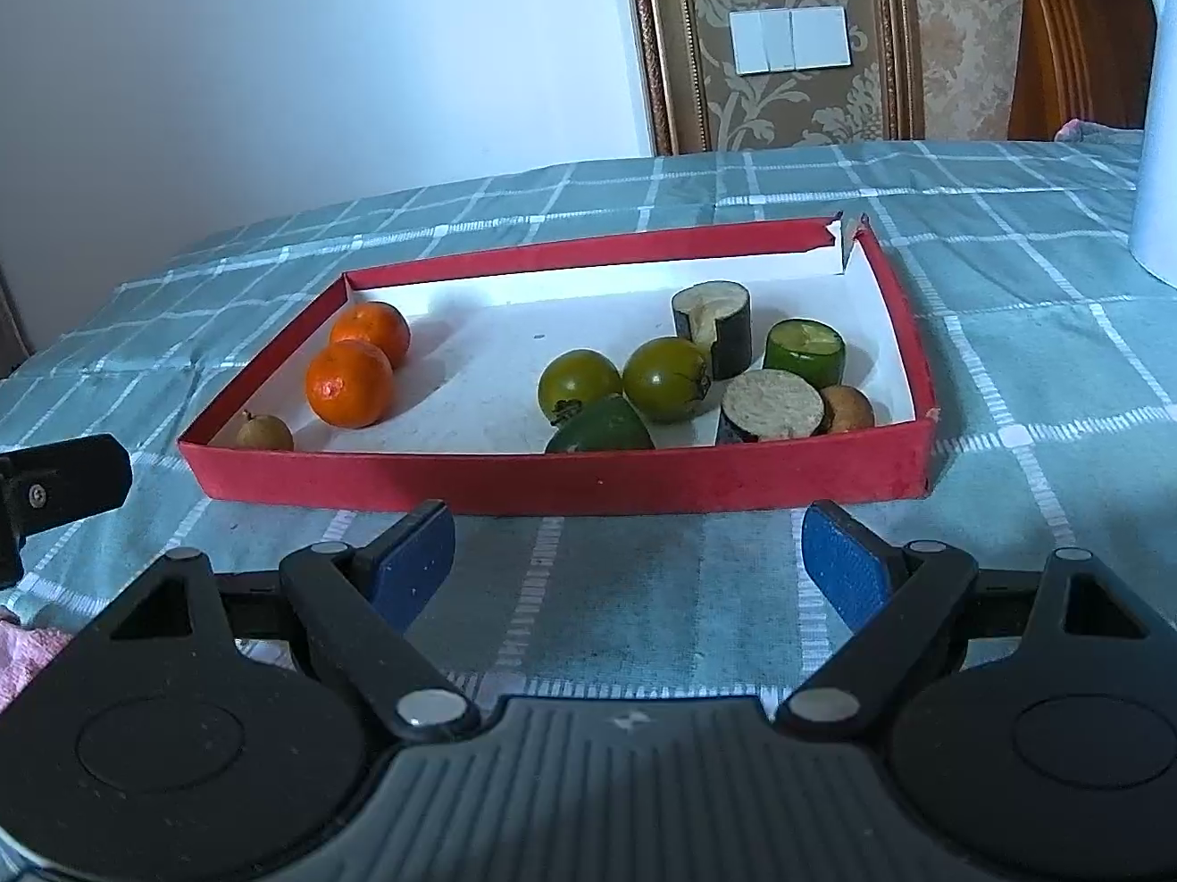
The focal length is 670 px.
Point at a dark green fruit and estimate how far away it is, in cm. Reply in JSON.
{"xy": [668, 374], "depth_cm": 26.8}
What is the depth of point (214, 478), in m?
0.261
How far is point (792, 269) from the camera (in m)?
0.372
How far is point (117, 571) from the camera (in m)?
0.228
